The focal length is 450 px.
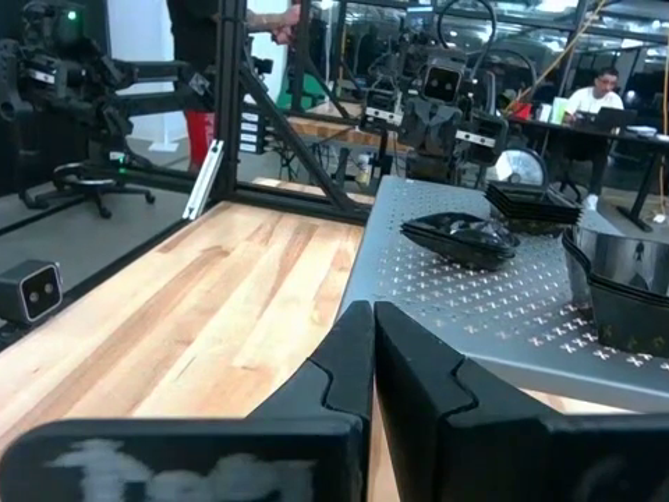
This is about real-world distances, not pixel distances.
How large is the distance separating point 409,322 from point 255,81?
70.6cm

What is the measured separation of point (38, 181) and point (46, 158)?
152 mm

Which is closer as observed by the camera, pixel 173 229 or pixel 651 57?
pixel 173 229

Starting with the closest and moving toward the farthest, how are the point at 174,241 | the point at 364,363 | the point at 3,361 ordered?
1. the point at 364,363
2. the point at 3,361
3. the point at 174,241

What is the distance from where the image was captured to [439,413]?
0.062 meters

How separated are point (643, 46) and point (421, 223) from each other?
4.526 m

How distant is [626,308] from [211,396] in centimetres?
30.0

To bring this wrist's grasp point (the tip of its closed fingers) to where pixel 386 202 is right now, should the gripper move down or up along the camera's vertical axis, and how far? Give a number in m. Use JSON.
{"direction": "up", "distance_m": 0.059}

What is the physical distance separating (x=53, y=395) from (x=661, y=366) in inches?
15.72

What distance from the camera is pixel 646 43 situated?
3658 mm

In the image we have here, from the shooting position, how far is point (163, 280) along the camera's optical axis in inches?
20.81

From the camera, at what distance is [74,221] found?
2497mm

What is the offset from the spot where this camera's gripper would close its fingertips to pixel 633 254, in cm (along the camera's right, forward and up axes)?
(16.2, 15.0, 1.6)

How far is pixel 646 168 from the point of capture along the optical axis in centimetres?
374.6

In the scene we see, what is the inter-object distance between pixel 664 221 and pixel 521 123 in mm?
1539

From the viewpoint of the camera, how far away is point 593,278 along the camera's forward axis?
210 mm

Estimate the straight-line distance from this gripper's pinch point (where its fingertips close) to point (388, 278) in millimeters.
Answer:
150

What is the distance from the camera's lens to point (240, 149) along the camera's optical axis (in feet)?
2.733

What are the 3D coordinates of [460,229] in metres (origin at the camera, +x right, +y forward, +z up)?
(0.079, 0.284, 0.014)

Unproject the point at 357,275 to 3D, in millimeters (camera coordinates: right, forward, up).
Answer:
(13, 257, -14)

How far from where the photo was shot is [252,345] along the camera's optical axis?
0.439 meters

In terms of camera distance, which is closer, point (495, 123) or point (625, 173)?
point (495, 123)

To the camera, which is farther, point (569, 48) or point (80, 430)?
point (569, 48)

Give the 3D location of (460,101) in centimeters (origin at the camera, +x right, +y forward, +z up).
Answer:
(17.0, 60.6, 20.2)

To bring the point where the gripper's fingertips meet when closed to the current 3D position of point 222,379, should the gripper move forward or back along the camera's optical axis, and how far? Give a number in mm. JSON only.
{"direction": "forward", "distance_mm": 279}

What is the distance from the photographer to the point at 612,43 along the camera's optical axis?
144.73 inches

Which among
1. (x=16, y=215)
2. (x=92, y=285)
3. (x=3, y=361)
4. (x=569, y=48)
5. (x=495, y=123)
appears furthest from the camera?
(x=569, y=48)
